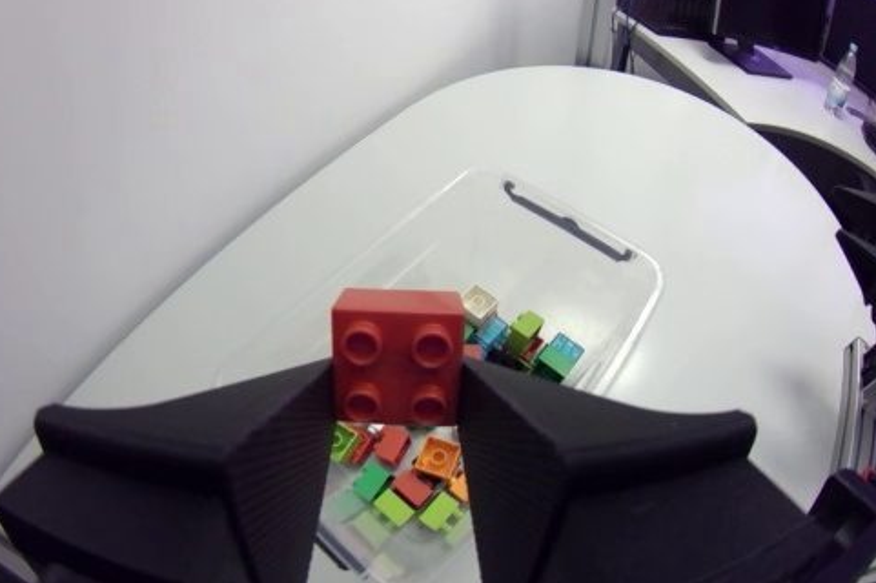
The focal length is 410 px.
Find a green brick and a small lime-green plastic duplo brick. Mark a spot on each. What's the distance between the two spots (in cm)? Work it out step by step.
Green brick: pixel (438, 512), depth ≈ 29.1 cm
Small lime-green plastic duplo brick: pixel (527, 327), depth ≈ 36.9 cm
Difference in the image plane ≈ 16.9 cm
Depth difference = 36.9 − 29.1 = 7.8 cm
Straight-line distance = √(difference in the image plane² + depth difference²) = √(16.9² + 7.8²) = 18.6 cm
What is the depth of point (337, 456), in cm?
33.9
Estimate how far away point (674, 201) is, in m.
0.528
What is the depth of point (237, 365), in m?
0.247
